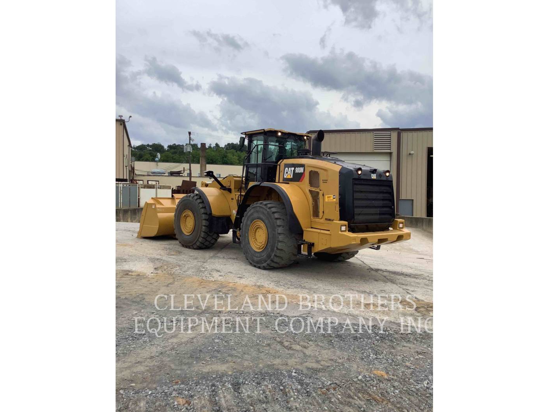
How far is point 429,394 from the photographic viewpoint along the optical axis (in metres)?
2.77

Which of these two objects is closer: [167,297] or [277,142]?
[167,297]

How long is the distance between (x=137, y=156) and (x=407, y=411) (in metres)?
51.7

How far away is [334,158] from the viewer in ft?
23.5

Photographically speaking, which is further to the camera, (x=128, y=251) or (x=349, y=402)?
(x=128, y=251)

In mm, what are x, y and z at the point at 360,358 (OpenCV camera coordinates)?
(740, 1318, 3269)

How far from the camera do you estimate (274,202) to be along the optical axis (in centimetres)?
696

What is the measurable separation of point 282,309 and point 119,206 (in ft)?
60.0

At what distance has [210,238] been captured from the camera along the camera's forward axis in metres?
8.91

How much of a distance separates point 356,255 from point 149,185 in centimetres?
2026

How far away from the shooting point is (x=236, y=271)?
22.2 ft

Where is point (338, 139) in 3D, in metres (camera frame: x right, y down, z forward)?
(3.19, -3.33, 18.91)

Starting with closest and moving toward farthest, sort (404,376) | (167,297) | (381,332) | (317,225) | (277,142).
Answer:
(404,376)
(381,332)
(167,297)
(317,225)
(277,142)

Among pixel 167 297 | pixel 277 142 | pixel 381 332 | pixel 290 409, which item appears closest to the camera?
pixel 290 409

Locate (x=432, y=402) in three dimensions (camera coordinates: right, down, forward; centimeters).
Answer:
(113, 140, 271)

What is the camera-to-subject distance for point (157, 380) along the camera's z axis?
283 cm

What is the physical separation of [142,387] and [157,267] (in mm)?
4195

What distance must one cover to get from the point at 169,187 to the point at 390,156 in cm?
1878

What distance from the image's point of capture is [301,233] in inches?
260

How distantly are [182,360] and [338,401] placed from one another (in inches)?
52.0

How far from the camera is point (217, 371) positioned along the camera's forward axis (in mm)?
2987

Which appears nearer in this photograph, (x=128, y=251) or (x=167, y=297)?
(x=167, y=297)

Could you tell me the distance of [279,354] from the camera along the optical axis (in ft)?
10.8
